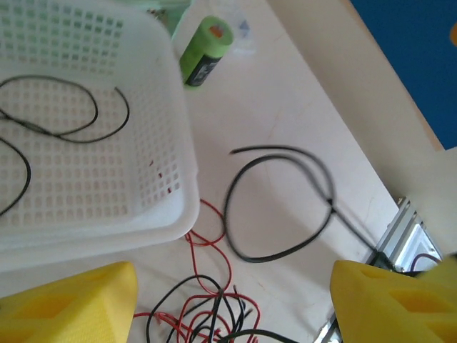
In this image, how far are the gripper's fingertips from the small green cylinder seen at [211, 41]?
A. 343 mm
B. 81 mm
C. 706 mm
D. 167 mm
A.
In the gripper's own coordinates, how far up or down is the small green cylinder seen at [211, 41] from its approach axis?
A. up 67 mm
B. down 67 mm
A.
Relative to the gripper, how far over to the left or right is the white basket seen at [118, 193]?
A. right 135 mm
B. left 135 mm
B.
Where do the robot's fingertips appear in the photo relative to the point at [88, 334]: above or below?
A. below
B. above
B.
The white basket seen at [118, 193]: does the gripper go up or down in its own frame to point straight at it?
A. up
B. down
B.
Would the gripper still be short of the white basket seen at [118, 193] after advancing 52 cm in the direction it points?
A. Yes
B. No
B.
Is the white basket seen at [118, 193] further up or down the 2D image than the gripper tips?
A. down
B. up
B.
